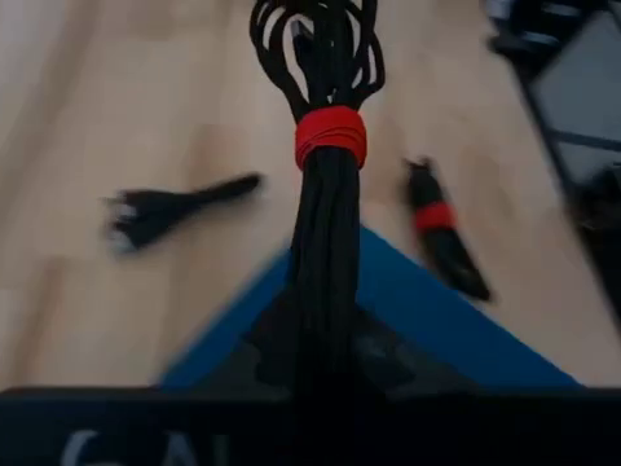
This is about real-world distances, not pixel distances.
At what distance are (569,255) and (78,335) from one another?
0.382 m

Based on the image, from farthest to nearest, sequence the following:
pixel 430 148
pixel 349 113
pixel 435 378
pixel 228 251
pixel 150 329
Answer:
pixel 430 148
pixel 228 251
pixel 150 329
pixel 349 113
pixel 435 378

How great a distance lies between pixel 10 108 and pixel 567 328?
0.464 metres

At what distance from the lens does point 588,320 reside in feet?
1.108

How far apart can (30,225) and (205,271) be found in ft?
0.401

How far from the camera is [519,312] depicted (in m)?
0.326

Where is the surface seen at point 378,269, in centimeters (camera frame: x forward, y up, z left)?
(25.1, -2.2, -3.9)

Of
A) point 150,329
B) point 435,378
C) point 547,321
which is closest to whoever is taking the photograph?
point 435,378

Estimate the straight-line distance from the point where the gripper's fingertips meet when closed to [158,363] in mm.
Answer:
172

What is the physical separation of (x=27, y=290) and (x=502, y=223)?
364mm

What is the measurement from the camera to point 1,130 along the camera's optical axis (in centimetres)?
30.0

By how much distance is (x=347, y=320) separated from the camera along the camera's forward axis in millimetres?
83

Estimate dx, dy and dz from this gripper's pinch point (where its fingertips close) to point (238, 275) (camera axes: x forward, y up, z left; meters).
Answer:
(0.176, -0.009, 0.051)

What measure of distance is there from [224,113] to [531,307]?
0.294 m

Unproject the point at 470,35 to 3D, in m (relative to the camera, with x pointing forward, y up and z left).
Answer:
(0.529, 0.241, -0.194)

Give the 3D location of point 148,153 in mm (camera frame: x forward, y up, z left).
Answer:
(322, 63, 129)

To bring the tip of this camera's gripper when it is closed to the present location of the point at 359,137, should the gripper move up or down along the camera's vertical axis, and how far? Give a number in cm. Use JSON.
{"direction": "up", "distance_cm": 4.3}

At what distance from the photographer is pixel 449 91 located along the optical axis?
0.457 metres

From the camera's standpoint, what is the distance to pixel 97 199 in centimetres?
28.9

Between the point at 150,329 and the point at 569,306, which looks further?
the point at 569,306

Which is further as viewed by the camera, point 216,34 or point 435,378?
point 216,34

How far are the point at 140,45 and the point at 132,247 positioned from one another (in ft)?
0.740

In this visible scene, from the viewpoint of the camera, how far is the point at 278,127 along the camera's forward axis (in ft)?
1.214

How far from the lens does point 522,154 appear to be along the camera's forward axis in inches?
16.80

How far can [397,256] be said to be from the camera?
0.805 ft

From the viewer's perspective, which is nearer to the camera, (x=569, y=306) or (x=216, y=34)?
(x=569, y=306)

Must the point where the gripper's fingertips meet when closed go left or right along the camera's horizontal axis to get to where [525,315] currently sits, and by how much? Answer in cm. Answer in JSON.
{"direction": "right", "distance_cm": 16.0}
